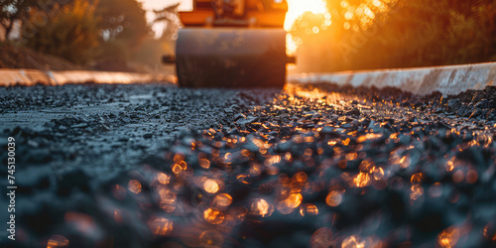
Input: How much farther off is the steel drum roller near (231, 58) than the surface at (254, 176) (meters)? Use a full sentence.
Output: In this image, the steel drum roller near (231, 58) is behind the surface at (254, 176) by roughly 2.95 m.
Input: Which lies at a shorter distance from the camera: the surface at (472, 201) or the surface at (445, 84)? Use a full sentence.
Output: Depth-wise, of the surface at (472, 201) and the surface at (445, 84), the nearer is the surface at (472, 201).
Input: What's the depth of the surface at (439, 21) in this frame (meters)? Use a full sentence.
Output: The estimated depth of the surface at (439, 21) from the camera is 4.72 m.
